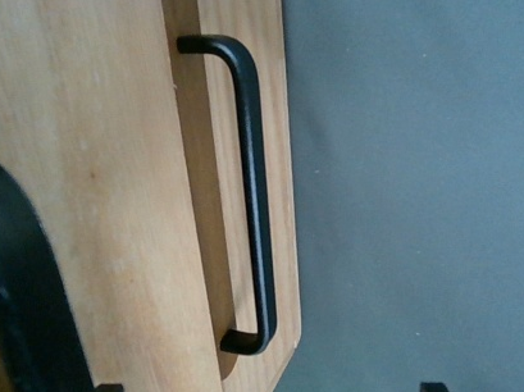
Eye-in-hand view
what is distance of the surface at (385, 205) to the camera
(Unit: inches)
About 14.2 inches.
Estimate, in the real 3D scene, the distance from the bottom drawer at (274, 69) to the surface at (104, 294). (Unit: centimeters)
About 21.5 centimeters.
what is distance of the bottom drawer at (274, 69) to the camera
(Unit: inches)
About 13.2 inches.
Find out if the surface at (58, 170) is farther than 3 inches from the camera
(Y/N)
Y.
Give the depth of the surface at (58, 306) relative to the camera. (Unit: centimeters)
About 8.5 centimeters.
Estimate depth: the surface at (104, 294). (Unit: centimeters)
About 16.4 centimeters.
